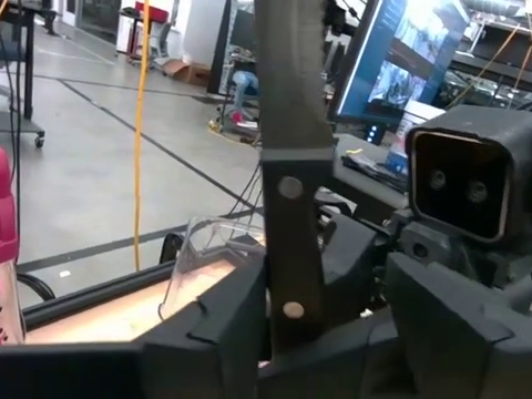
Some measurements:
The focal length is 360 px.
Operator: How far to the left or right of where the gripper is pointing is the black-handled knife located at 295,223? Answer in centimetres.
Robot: left: 0.9
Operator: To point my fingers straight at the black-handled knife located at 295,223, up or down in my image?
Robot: up
